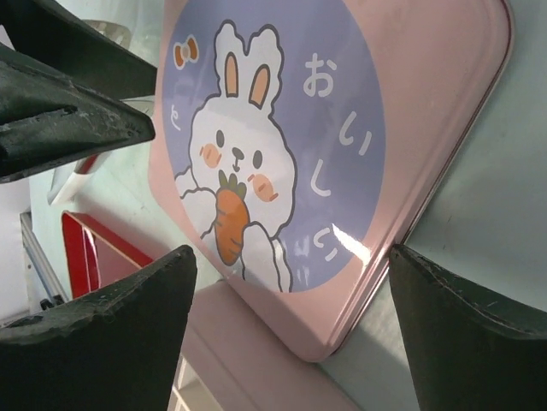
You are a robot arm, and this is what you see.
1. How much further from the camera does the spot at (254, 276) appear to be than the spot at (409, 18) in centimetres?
8.7 cm
